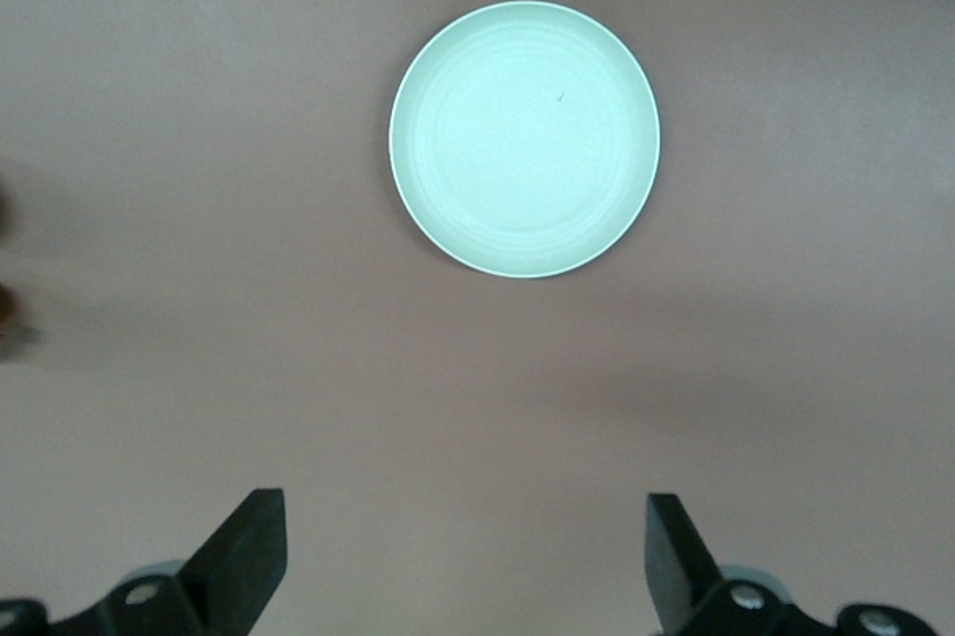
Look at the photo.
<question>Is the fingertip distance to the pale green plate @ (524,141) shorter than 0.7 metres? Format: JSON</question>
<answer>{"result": true}</answer>
